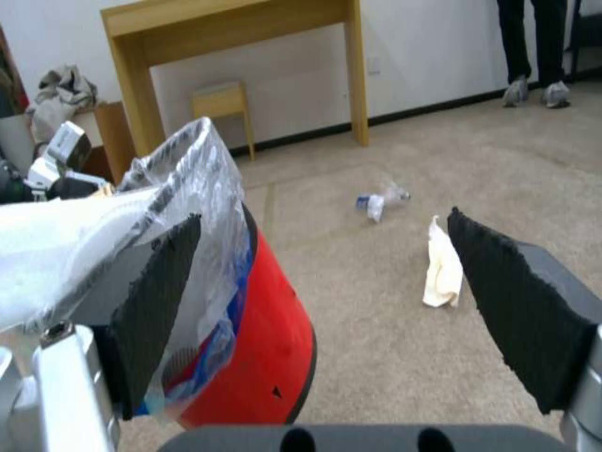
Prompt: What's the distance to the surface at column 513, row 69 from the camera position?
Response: 203.3 cm

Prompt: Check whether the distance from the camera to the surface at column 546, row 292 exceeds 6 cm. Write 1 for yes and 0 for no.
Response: 1

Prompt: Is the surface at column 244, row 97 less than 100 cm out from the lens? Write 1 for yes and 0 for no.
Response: 0

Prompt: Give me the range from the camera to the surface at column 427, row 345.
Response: 61.8 cm

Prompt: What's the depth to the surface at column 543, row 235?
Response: 83.2 cm

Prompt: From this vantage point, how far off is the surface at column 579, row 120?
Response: 155.2 cm

